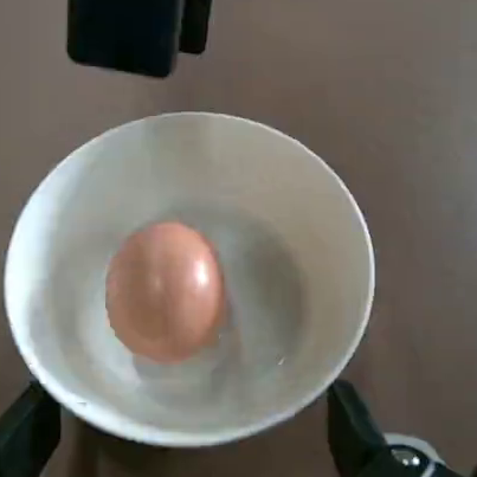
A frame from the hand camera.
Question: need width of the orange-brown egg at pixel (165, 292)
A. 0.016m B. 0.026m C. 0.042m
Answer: C. 0.042m

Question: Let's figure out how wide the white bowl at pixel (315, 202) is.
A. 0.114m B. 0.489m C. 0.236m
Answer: A. 0.114m

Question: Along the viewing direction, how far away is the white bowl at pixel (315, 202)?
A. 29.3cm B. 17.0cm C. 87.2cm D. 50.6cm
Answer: B. 17.0cm

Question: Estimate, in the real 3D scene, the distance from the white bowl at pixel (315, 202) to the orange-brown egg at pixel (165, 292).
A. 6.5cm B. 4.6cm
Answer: A. 6.5cm

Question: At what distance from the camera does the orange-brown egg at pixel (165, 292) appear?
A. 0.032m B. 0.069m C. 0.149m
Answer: C. 0.149m

